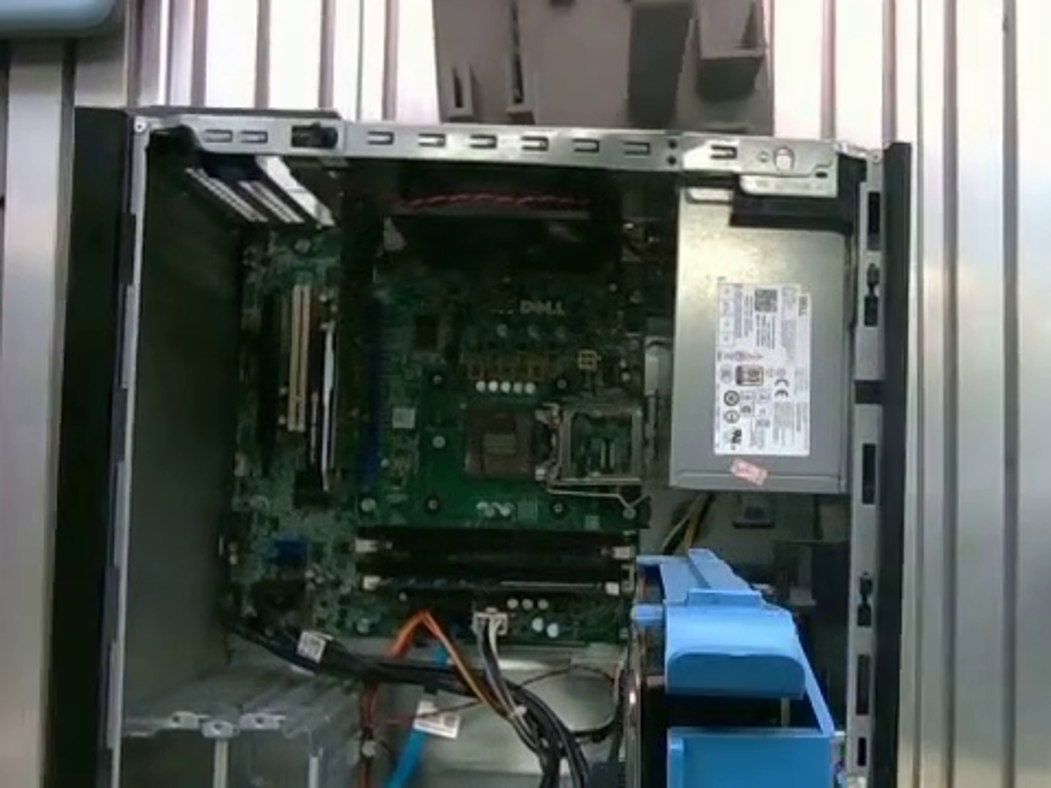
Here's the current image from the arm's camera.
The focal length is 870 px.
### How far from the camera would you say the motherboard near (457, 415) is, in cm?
52.4 centimeters from the camera.

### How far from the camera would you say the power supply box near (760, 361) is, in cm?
39.0 centimeters from the camera.

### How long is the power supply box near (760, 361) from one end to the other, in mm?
around 118 millimeters

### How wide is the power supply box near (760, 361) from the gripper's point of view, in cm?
Approximately 7.9 centimeters.

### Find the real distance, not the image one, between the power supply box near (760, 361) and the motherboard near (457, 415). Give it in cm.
About 21.3 centimeters, straight-line.

